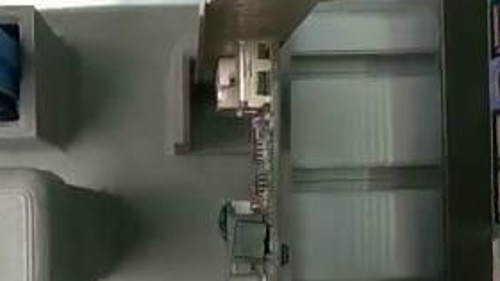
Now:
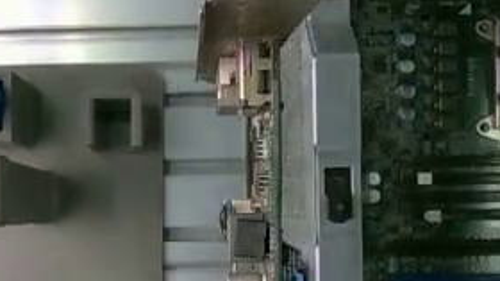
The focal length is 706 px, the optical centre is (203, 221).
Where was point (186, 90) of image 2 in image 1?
[328, 48]
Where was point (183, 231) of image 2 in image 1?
out of view
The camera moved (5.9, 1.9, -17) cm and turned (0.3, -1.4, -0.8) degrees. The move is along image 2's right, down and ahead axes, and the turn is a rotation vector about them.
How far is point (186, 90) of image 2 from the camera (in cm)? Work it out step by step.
Match in image 1: (328, 48)
Lens distortion: small
With the camera's turn undone = (328, 48) rotated by (-0.3, 1.4, 0.8) degrees = (348, 53)
Disparity in x = 348 - 186 = 162 px
Pixels from centre = 348 - 203 = 145 px
Depth = (focal length · move right - pixels from centre · move ahead) / disparity = (706 · 5.9 - 145 · (-17)) / 162 = (4165.4 - (-2465)) / 162 = 6630.4 / 162 = 40.9 cm
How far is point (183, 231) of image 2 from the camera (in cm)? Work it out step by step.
Match in image 1: out of view, so can't triangulate
Depth ≈ 41.1 cm
